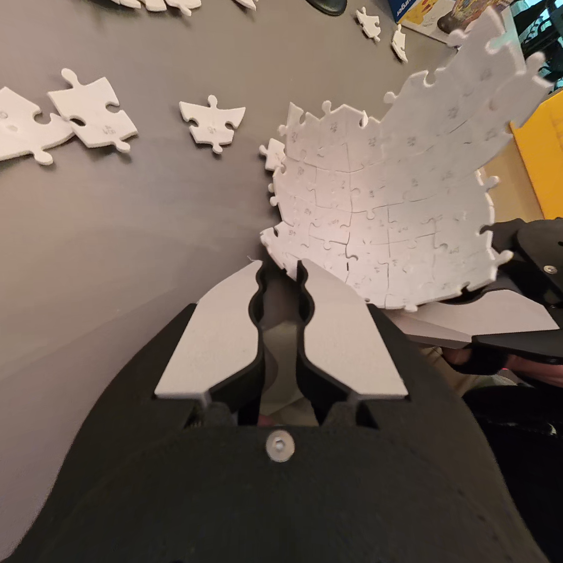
- Is the point at (498, 46) further back in the scene than the yellow box at (545, 146)?
A. No B. Yes
- A
- Any idea how far the yellow box at (545, 146) is from the point at (498, 46)?
A. 578 mm B. 815 mm
- A
- Please tell me the depth of the grey table at (122, 228) as seen from the camera.
A. 1051 mm B. 499 mm C. 237 mm D. 112 mm
- D
- Camera-wise, the point at (249, 421) or the point at (333, 99), which is closer?
A. the point at (249, 421) B. the point at (333, 99)
- A
- What's the distance to the point at (342, 17) from the camera position?
A. 231 mm B. 421 mm
- A
